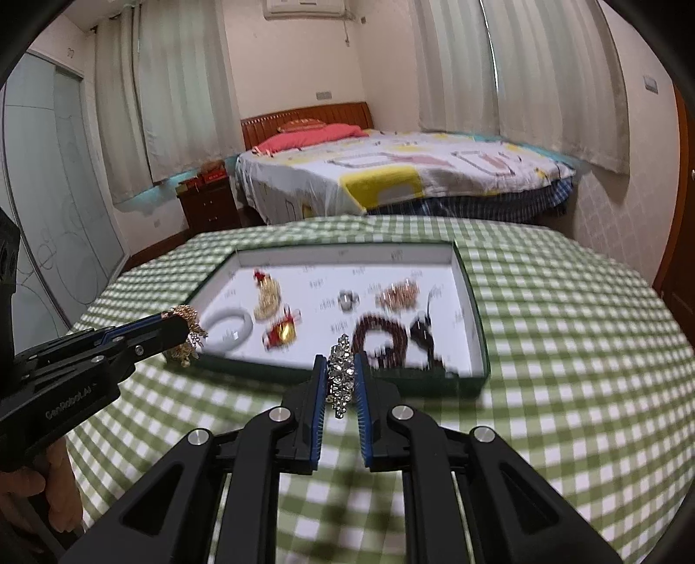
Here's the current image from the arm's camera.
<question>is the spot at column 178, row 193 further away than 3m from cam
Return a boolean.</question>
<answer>False</answer>
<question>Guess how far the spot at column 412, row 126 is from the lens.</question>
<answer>Approximately 1.95m.</answer>
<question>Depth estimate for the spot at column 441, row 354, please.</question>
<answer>About 0.22m from the camera.</answer>
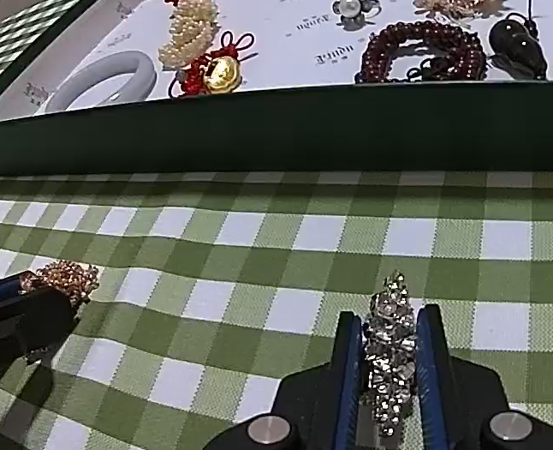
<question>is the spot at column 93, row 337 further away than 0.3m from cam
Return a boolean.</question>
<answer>False</answer>
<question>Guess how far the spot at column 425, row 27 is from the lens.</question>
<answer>Approximately 0.21m.</answer>
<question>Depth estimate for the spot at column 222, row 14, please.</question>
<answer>About 0.31m from the camera.</answer>
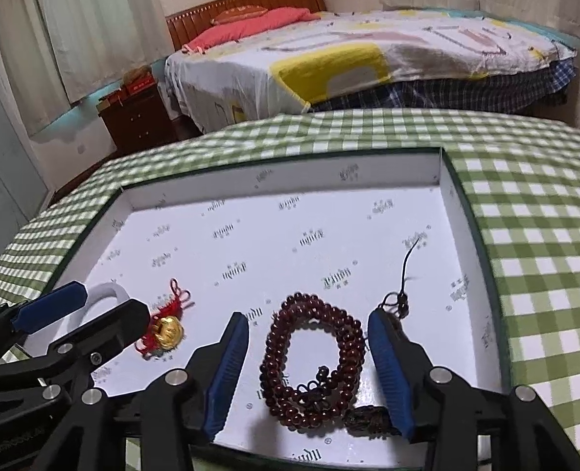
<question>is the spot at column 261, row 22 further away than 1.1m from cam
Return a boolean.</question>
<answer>True</answer>
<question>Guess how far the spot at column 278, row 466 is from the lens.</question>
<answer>Approximately 0.11m.</answer>
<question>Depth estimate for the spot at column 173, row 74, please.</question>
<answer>About 1.60m from the camera.</answer>
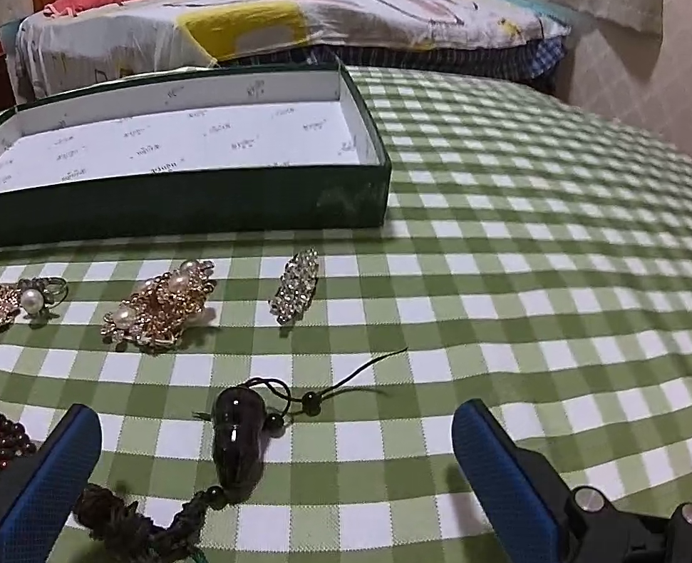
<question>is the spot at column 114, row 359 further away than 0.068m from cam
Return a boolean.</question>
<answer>True</answer>
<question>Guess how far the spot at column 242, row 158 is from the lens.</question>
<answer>Approximately 0.27m.</answer>
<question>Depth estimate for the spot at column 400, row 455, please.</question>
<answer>About 0.13m from the camera.</answer>
